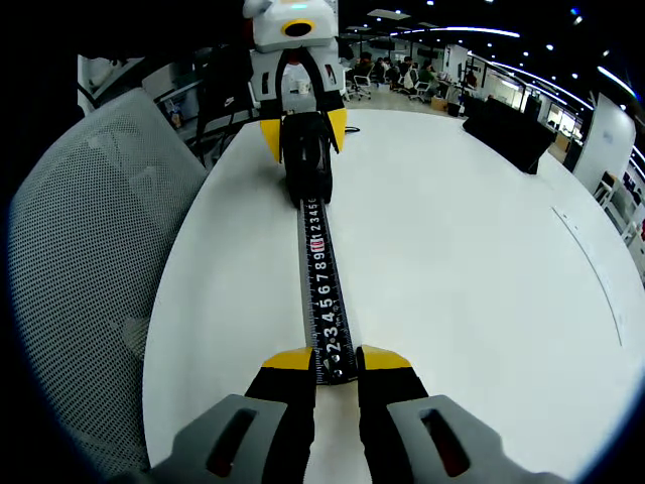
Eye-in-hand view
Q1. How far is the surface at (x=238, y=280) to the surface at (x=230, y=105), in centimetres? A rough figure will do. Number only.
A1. 103

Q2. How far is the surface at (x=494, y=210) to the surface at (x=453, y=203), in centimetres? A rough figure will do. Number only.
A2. 7

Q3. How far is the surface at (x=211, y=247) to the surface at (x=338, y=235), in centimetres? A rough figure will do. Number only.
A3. 12

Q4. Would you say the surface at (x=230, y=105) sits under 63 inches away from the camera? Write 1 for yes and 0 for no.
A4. 1

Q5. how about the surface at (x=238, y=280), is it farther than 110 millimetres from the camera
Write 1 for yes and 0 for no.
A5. 1

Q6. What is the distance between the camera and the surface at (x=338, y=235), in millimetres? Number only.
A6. 188

